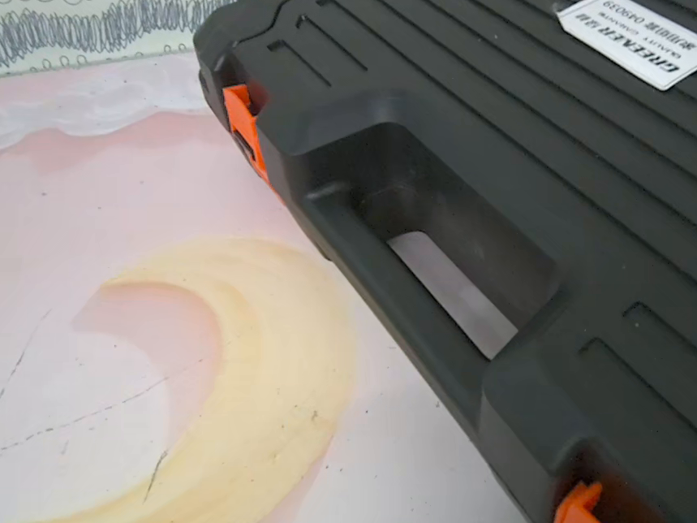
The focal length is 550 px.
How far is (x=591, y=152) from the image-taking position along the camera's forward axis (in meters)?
0.18

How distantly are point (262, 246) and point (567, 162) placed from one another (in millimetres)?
172

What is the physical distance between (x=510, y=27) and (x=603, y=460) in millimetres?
190

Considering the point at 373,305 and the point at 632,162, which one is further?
the point at 373,305

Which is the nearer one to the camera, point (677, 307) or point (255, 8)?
point (677, 307)

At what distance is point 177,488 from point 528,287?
152 millimetres

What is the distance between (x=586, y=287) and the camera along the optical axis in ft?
0.48

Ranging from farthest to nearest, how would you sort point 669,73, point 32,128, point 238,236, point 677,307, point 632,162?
point 32,128 > point 238,236 > point 669,73 > point 632,162 > point 677,307

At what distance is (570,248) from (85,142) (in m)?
0.33

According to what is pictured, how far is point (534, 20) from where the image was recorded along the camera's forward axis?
9.40 inches

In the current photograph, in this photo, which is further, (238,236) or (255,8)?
(238,236)

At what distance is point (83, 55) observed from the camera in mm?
500

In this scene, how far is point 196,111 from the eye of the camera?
0.40 m

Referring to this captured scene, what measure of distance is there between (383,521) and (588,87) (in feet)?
0.57

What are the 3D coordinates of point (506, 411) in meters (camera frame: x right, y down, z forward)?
(0.042, 0.037, 0.140)

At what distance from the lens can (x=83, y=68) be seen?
20.04 inches

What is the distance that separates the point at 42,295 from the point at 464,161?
0.742 ft

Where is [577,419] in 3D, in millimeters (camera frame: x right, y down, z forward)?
(57, 37, 126)

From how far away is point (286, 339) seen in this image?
26.3 centimetres

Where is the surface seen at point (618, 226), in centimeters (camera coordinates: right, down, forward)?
(8.5, -1.1, 15.7)

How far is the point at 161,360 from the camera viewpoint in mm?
274

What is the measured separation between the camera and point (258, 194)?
33.1cm

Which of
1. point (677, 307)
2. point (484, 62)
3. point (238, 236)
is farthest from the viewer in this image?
point (238, 236)
